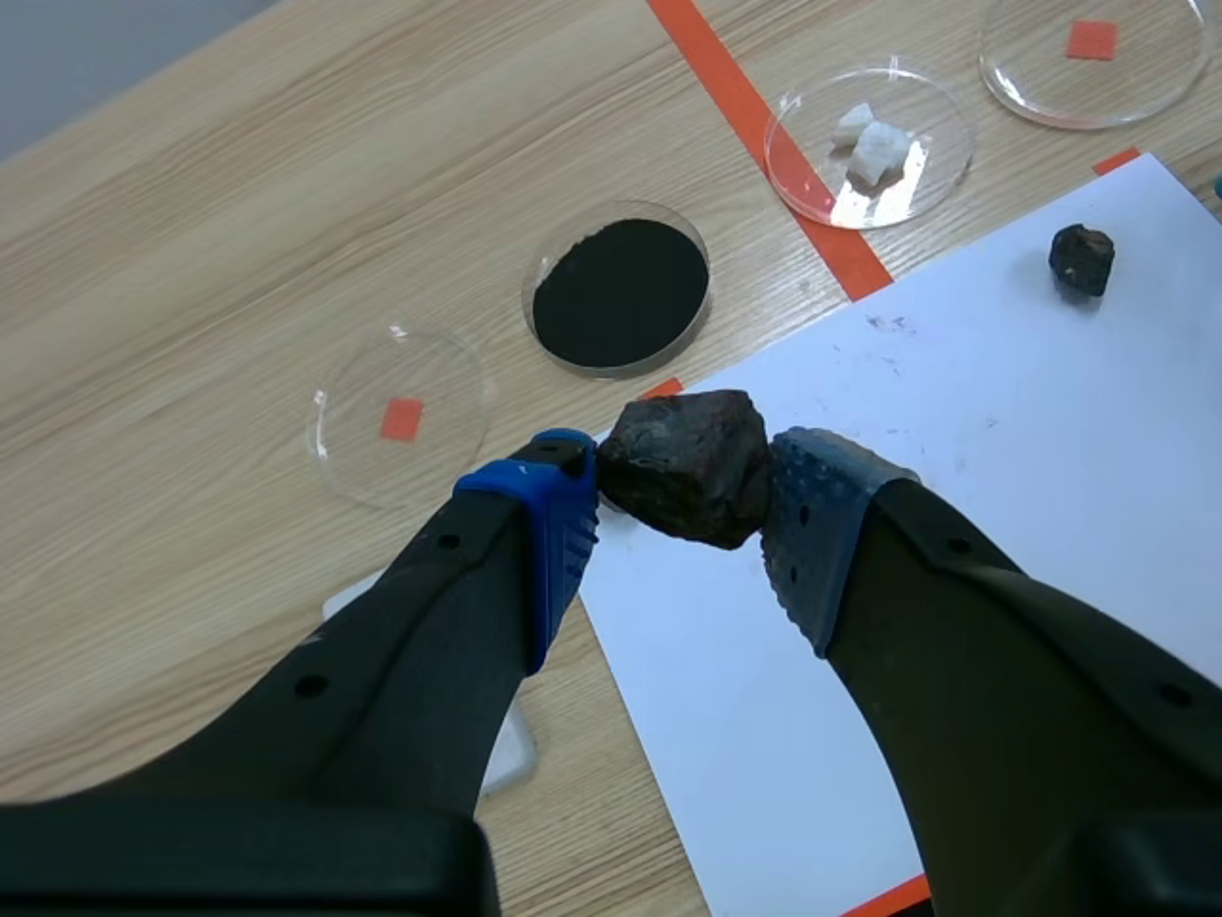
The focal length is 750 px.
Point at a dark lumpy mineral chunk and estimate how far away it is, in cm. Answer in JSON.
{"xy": [688, 465], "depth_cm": 13.4}
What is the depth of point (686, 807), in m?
0.27
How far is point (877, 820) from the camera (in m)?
0.26
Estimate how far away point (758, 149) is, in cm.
36.4
